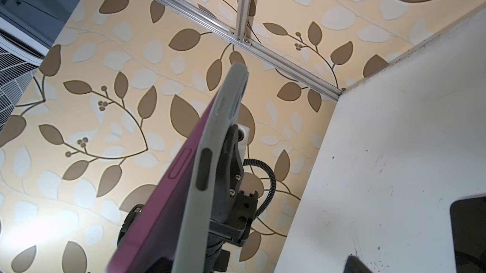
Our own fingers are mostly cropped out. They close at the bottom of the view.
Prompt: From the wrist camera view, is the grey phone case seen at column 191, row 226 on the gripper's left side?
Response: yes

